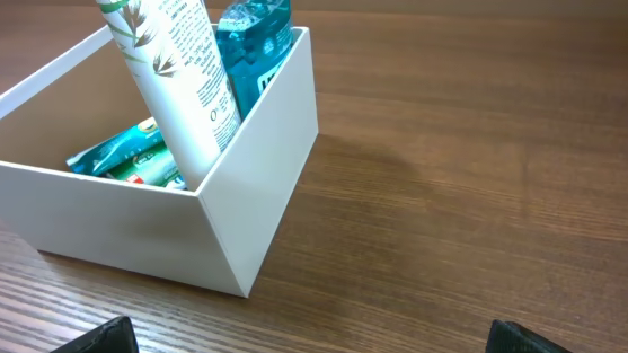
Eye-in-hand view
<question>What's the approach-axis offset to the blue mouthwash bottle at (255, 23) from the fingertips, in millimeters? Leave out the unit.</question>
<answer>177</answer>
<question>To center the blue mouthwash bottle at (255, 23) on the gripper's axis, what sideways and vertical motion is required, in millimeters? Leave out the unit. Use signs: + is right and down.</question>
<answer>(-42, -78)</answer>
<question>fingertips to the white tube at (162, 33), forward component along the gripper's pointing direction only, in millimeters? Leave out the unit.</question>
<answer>104</answer>
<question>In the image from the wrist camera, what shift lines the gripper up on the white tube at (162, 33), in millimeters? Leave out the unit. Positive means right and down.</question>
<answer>(-71, -72)</answer>
